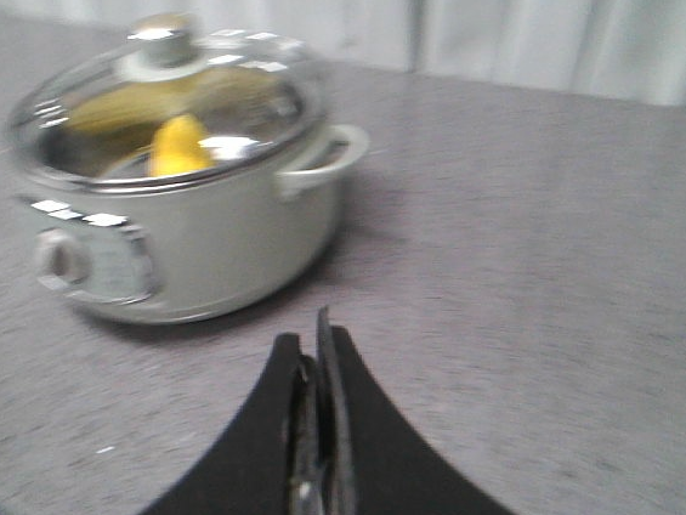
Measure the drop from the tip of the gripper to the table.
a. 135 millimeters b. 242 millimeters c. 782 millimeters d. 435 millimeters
b
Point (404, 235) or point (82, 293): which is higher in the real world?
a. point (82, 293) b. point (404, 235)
a
